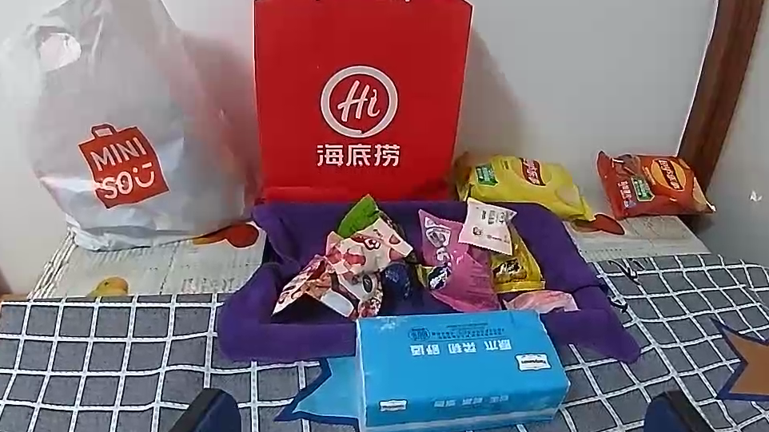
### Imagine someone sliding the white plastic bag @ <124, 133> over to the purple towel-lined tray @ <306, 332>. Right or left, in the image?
Right

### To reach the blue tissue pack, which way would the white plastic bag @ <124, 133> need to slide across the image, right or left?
Right

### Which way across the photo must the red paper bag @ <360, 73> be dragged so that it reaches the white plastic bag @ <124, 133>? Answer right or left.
Left

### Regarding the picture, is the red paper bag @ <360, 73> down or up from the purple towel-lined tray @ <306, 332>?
Up

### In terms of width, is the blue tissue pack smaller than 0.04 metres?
No

